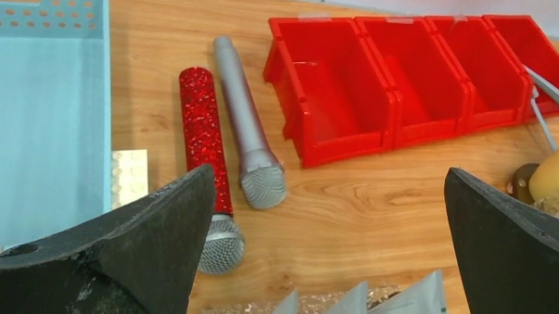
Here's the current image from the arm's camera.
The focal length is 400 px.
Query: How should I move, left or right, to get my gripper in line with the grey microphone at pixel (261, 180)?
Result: Left
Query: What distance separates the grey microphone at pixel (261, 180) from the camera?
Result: 40.4 centimeters
